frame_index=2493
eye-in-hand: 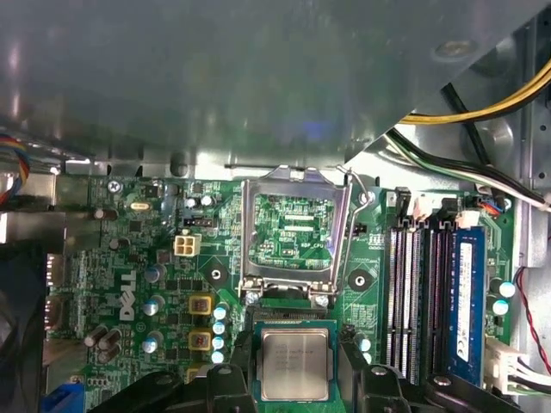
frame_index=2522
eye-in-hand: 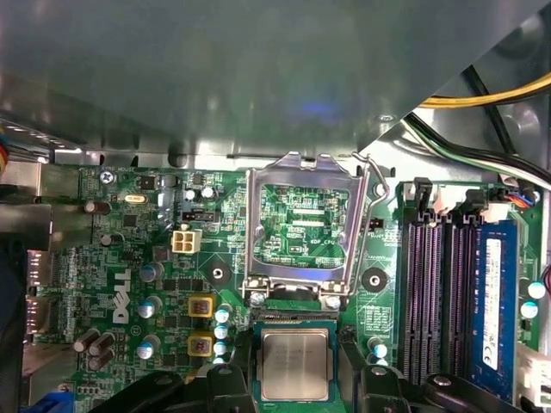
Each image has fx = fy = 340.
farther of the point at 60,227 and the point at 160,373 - The point at 60,227.
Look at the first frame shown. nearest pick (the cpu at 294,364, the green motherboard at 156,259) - The cpu.
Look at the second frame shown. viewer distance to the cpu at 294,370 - 15.5 cm.
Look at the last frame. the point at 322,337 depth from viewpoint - 15.5 cm.
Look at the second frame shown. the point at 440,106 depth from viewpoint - 13.8 cm.
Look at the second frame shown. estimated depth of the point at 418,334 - 15.8 cm.
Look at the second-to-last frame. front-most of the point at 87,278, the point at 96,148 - The point at 96,148.
